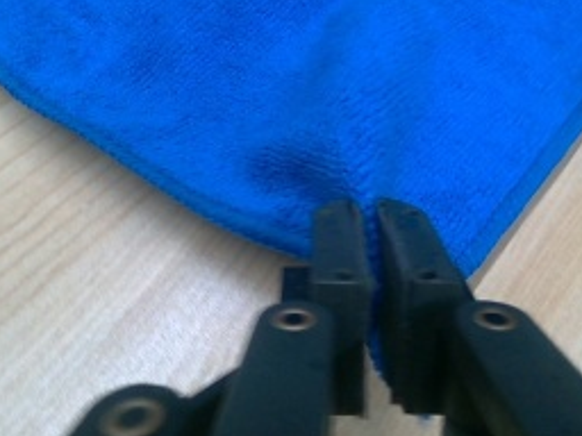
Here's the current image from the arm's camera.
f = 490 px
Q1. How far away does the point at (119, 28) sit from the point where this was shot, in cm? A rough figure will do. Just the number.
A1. 16

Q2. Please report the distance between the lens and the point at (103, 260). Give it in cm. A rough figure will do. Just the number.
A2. 13

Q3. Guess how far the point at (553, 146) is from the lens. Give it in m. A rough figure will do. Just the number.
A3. 0.16

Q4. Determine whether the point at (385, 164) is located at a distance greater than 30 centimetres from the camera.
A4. No.

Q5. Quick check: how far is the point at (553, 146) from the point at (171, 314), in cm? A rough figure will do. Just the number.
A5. 13

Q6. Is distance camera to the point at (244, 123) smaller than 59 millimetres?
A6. No.

